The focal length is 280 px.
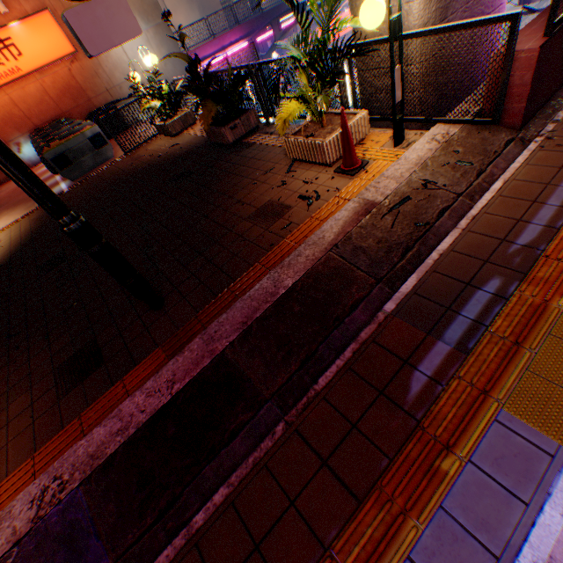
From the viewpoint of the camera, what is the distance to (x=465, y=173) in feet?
11.8

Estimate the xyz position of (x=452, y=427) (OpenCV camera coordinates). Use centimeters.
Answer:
(122, 104, 200)

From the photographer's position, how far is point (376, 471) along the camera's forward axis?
199cm

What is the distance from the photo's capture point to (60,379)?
11.1 ft

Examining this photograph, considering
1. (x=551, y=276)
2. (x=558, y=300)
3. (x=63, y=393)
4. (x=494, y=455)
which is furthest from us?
(x=63, y=393)

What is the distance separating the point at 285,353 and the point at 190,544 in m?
1.56

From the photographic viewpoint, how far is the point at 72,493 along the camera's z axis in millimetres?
2357

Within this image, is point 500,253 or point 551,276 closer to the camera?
point 551,276

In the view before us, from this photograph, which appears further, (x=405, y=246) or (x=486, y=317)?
(x=405, y=246)

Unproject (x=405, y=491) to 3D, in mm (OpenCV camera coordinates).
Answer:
(819, 1389, 1864)

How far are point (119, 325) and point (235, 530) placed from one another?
277cm

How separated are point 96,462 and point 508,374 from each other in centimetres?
345

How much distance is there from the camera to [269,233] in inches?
157

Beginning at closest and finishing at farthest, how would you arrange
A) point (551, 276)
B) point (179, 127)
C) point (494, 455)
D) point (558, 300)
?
1. point (494, 455)
2. point (558, 300)
3. point (551, 276)
4. point (179, 127)

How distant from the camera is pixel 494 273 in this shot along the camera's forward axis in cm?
268

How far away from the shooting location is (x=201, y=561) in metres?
1.97

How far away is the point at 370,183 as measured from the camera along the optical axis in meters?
3.88

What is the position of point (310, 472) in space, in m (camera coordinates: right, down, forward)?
(0.22, 1.43, 2.10)

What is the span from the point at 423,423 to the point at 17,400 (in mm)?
4452

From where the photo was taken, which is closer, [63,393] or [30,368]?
[63,393]

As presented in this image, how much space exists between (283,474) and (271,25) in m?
26.3

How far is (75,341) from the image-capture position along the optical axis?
3789 millimetres

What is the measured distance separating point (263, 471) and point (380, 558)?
0.91 metres
